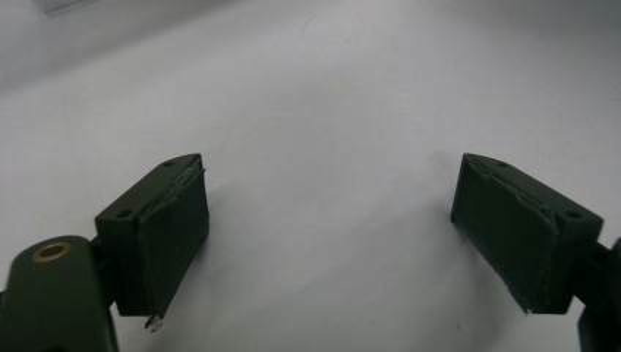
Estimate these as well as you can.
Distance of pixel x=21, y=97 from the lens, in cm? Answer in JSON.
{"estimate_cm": 12}
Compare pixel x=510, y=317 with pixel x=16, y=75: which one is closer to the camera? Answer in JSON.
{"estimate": "pixel x=510, y=317"}
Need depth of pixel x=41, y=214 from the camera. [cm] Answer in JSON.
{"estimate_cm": 10}
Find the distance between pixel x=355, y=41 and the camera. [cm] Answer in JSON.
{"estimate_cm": 14}
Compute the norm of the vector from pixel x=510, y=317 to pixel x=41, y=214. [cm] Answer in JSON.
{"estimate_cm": 15}
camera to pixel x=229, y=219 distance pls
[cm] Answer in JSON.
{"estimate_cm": 10}
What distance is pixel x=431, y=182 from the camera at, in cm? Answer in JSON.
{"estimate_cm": 11}
